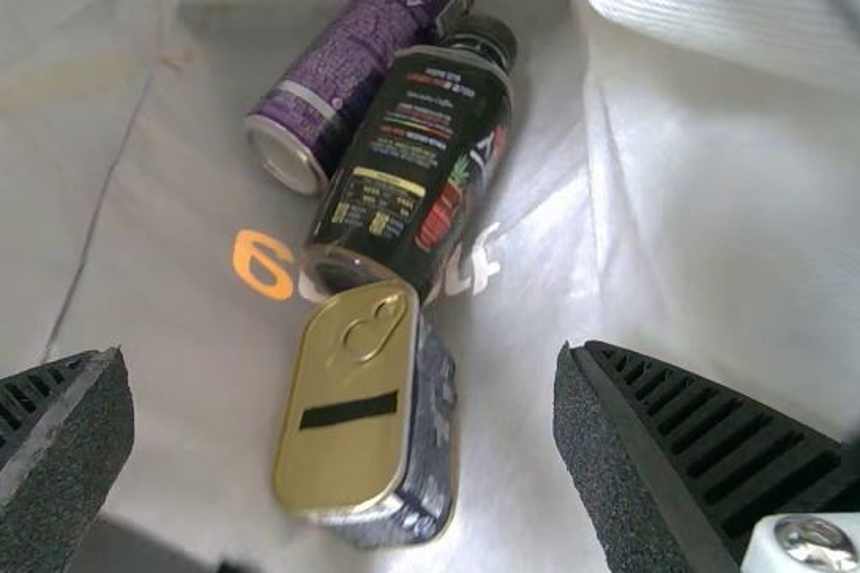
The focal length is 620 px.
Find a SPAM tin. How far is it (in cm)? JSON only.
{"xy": [343, 417], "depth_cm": 25.0}
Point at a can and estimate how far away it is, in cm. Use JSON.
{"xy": [355, 81], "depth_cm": 32.0}
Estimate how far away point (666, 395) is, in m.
0.094
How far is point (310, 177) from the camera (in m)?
0.318
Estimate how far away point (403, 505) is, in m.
0.235
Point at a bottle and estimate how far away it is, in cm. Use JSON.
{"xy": [403, 164], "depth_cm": 28.2}
